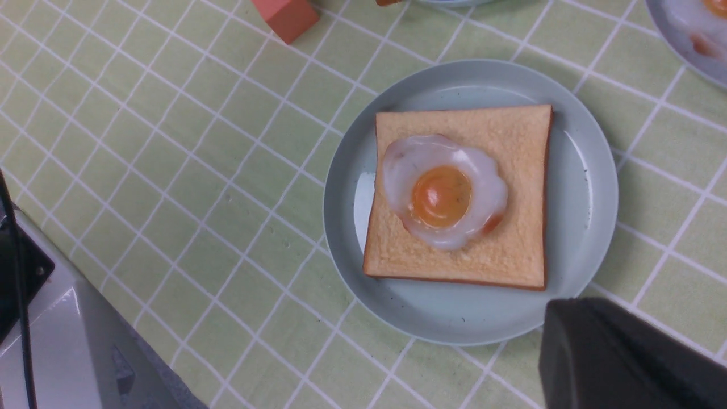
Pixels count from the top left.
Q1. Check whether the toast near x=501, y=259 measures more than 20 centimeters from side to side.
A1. No.

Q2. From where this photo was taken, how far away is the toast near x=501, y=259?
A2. Maybe 0.313 meters.

